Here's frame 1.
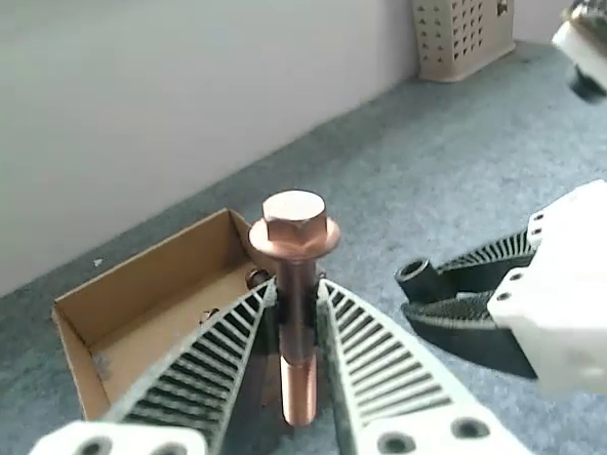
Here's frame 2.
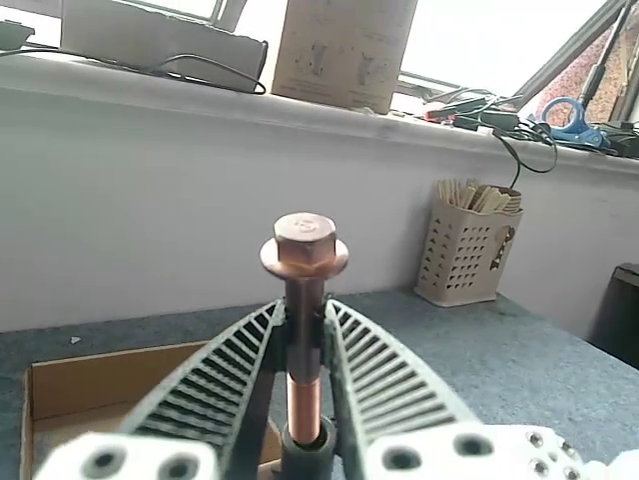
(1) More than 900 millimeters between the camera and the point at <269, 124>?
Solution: no
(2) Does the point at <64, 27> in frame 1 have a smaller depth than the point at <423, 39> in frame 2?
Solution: yes
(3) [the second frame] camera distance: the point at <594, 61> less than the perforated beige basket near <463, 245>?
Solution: no
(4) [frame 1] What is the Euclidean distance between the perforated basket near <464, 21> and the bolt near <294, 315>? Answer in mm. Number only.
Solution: 578
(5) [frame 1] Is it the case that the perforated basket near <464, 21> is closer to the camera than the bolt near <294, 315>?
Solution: no
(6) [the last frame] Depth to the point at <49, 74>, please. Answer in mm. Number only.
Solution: 368
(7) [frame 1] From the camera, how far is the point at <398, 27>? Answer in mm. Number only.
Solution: 610
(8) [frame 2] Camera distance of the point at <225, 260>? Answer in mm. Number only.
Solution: 549
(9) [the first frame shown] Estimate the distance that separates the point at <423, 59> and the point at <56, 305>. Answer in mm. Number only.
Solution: 537
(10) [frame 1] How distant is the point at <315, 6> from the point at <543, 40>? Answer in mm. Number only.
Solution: 476
